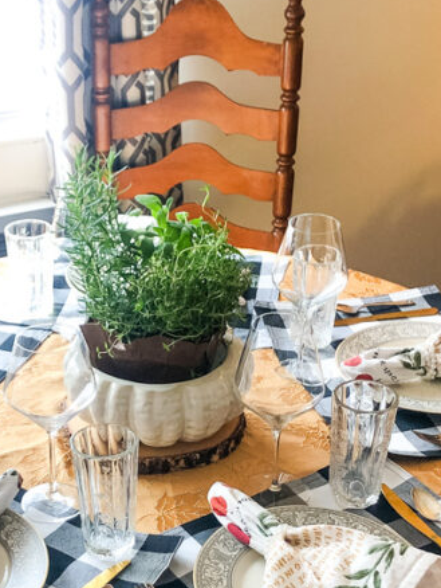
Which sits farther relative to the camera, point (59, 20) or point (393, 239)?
point (393, 239)

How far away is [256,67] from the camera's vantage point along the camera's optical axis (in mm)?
2223

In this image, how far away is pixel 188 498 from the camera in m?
1.23

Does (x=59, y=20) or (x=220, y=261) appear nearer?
(x=220, y=261)

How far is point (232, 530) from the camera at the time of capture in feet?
3.71

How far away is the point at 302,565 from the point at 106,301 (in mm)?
394

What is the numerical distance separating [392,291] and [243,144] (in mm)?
1051

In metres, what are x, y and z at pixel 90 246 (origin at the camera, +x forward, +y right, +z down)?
(1.25, -0.16, -0.06)

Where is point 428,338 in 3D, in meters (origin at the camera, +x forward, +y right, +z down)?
(1.52, 0.30, 0.07)

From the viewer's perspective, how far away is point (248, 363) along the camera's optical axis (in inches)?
49.6

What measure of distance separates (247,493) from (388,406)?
0.68 feet

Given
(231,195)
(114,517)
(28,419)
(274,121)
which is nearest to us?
(114,517)

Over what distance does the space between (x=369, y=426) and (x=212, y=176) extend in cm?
116

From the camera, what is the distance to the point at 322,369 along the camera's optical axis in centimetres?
145

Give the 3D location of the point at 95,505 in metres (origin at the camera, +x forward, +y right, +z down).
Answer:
(1.09, -0.14, 0.23)

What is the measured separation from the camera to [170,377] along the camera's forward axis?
1.23 meters

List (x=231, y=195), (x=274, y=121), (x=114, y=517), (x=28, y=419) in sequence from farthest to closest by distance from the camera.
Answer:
(x=231, y=195) > (x=274, y=121) > (x=28, y=419) > (x=114, y=517)

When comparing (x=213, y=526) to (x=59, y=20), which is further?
(x=59, y=20)

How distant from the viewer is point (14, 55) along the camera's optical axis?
2454mm

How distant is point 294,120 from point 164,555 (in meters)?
1.29

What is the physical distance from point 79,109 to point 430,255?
141cm

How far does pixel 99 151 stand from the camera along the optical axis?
2.26m

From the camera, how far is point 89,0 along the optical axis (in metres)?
2.24
